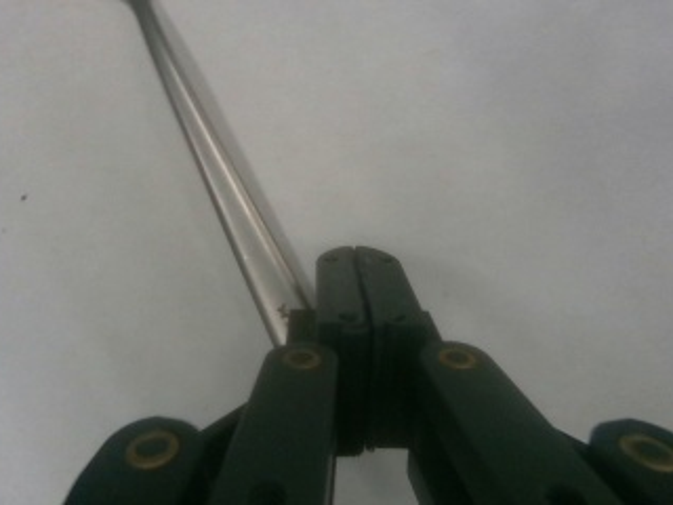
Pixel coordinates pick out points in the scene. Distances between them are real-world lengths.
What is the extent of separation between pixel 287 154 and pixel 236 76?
0.082ft

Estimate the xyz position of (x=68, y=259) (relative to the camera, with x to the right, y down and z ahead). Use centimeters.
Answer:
(-7.2, 0.2, 11.8)

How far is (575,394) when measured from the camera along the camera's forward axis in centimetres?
10.7

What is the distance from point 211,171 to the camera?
0.117 meters

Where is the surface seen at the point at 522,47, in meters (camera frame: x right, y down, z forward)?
(0.045, -0.050, 0.113)

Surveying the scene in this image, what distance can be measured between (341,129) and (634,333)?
83 millimetres

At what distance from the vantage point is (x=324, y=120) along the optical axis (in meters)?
0.115

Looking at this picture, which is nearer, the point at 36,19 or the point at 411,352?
the point at 411,352

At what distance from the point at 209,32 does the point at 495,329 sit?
0.105 metres

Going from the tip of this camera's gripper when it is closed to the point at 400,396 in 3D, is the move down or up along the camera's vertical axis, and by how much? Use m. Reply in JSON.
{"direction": "down", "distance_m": 0.017}

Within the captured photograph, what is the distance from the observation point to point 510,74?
0.113 meters

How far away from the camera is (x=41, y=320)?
0.117 m

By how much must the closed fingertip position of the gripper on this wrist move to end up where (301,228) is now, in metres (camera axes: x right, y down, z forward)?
(-0.012, -0.013, 0.001)

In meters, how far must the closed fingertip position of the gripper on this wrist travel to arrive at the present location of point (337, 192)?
0.022

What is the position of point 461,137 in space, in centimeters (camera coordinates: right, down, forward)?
(3.0, -2.8, 11.3)

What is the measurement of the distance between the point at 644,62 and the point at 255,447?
0.398ft

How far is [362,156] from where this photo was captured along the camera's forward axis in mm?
114

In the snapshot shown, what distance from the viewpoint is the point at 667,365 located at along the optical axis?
0.106 m

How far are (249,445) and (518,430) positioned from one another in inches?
1.25

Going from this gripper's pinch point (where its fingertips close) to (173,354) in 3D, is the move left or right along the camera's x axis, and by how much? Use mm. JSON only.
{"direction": "left", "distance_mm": 44}

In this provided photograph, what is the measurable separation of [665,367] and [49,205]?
157 millimetres

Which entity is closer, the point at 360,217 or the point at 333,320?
the point at 333,320

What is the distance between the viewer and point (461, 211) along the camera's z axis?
111 mm

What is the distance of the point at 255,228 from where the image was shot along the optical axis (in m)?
0.115
